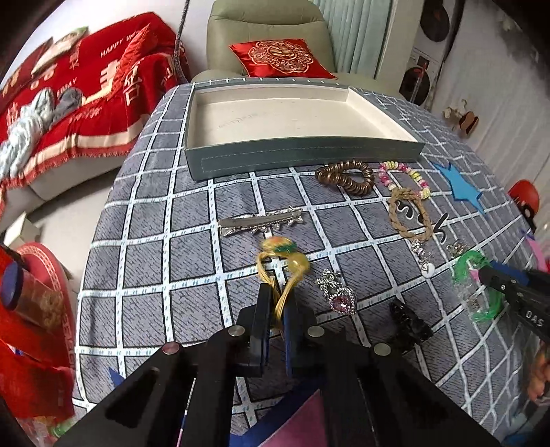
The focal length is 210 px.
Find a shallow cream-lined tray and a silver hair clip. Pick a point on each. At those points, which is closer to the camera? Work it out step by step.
Shallow cream-lined tray: at (241, 128), depth ≈ 23.6 cm
Silver hair clip: at (254, 222), depth ≈ 15.7 cm
Compare the depths: 15.7 < 23.6
Closer to the camera: silver hair clip
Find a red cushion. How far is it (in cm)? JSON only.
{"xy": [283, 58], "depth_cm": 71.8}
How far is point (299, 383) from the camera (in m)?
0.10
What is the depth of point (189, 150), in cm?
15.2
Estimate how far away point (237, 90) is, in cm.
28.6
